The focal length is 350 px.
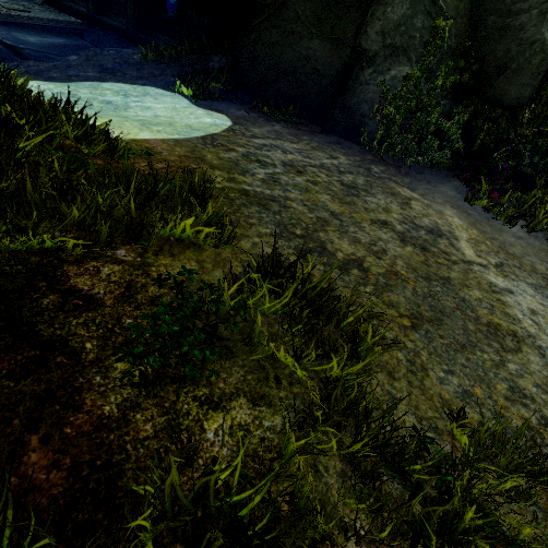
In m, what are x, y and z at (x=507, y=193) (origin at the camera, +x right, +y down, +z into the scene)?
(4.01, -1.39, 6.23)

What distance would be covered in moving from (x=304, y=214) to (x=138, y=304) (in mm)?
2403

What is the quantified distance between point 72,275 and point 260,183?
2758 mm

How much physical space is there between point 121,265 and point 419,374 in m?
2.15

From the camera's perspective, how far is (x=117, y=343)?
178cm

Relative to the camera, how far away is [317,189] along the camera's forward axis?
484cm

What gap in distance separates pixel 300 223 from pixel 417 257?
141 centimetres

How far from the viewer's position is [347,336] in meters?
2.18

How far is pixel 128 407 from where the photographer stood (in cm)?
155

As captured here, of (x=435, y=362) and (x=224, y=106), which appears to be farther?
(x=224, y=106)

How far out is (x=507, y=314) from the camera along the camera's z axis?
3.62 m

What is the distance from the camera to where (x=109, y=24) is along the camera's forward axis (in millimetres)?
12426

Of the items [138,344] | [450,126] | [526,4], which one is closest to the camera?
[138,344]

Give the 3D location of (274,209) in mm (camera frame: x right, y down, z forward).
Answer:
(-6, -712, 3826)

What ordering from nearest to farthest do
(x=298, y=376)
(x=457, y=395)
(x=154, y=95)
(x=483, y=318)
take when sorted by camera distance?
(x=298, y=376), (x=457, y=395), (x=483, y=318), (x=154, y=95)

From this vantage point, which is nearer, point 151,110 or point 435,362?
point 435,362

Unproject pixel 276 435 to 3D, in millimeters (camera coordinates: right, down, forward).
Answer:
(8, 795, 1732)

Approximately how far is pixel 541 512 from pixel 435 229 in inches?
143

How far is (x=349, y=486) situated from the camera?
152cm

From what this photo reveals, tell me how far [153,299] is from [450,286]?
3.02 metres

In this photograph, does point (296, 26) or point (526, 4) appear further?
point (296, 26)

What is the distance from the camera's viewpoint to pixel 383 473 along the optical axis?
1.66 meters

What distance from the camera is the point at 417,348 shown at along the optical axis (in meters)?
2.69
